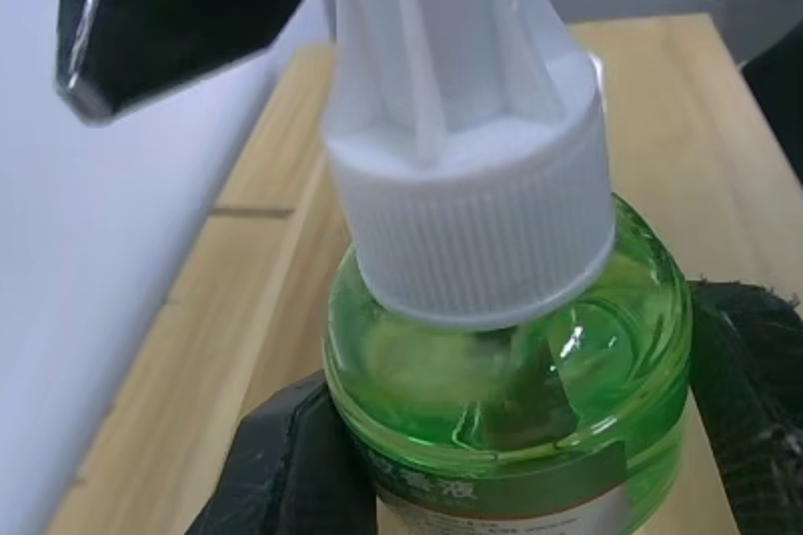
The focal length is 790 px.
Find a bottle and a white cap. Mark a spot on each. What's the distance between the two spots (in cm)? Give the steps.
Bottle: pixel (507, 343), depth ≈ 7.5 cm
White cap: pixel (463, 119), depth ≈ 6.4 cm
Difference in the image plane ≈ 1.9 cm
Depth difference = 7.5 − 6.4 = 1.1 cm
Distance = √(difference in the image plane² + depth difference²) = √(1.9² + 1.1²) = 2.2 cm
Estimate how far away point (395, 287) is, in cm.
7.3
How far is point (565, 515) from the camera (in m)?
0.082
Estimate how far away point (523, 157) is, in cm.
6.4
